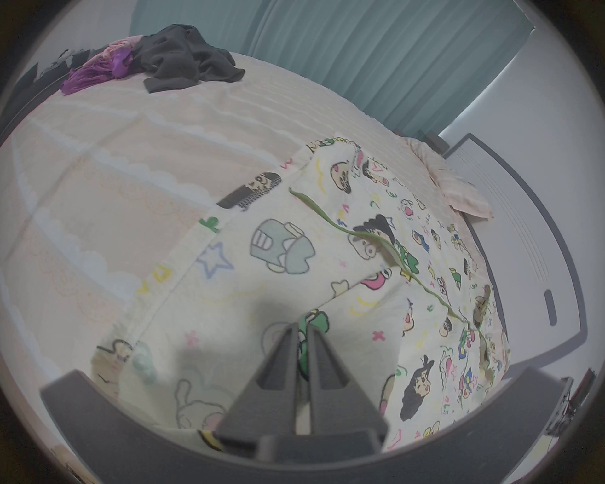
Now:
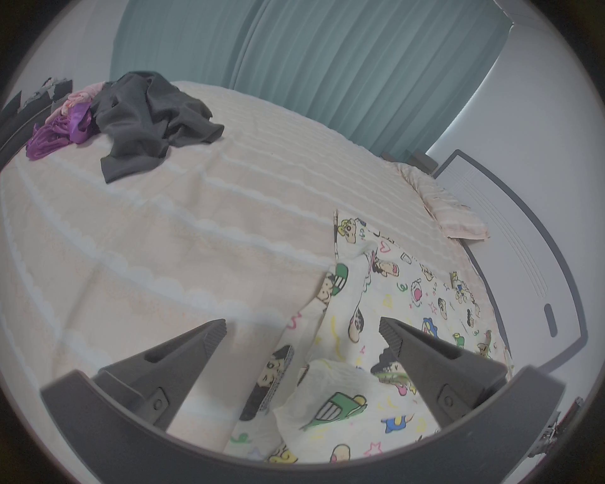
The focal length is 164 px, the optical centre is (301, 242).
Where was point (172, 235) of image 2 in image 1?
[201, 112]
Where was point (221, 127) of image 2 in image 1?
[243, 71]
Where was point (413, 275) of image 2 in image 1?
[405, 195]
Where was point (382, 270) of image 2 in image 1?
[372, 177]
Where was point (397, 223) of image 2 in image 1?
[395, 167]
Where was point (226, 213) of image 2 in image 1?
[243, 110]
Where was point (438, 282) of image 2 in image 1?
[432, 216]
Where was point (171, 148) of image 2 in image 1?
[200, 81]
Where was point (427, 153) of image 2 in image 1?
[440, 135]
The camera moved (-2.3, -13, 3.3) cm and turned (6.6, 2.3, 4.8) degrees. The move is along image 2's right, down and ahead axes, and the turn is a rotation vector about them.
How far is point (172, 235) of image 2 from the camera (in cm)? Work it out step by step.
In image 1: (201, 112)
Lens distortion: too large to triangulate
Estimated depth ≈ 13.1 cm
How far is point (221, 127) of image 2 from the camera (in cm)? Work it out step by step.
In image 1: (243, 71)
Lens distortion: too large to triangulate
Estimated depth ≈ 26.1 cm
